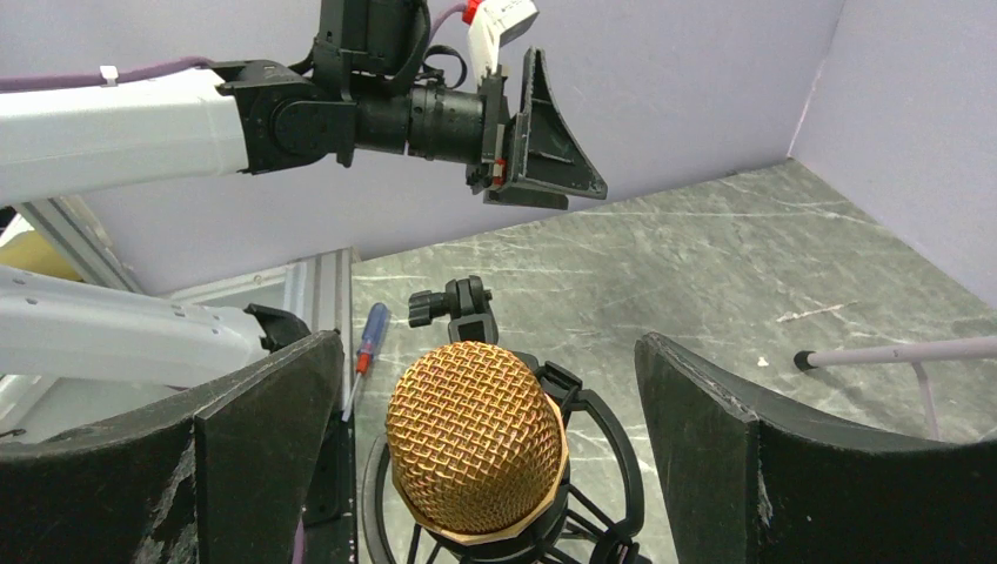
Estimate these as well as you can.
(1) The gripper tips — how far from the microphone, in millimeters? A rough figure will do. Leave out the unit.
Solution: 36
